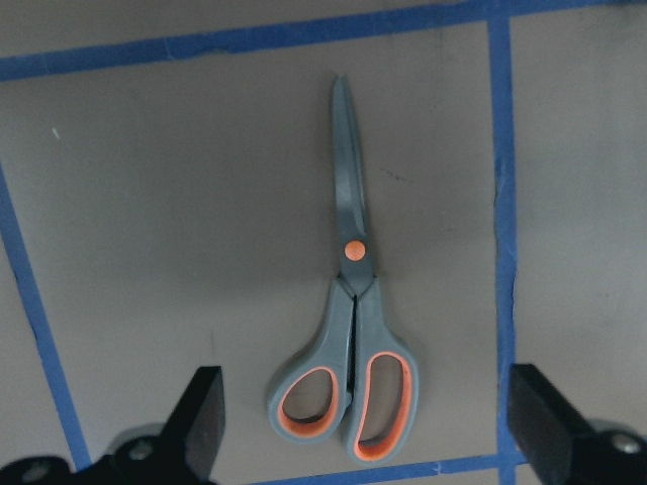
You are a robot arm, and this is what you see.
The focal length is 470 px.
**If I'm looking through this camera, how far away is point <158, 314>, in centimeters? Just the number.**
21.6

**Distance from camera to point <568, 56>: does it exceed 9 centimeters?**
Yes

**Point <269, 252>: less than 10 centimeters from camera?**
No

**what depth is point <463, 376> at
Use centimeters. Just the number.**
23.1

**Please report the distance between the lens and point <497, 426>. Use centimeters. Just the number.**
24.0

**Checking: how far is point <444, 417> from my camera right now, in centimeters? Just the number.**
23.7

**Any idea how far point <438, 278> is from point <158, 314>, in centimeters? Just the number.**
13.1

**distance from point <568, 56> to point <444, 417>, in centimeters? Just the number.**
17.7

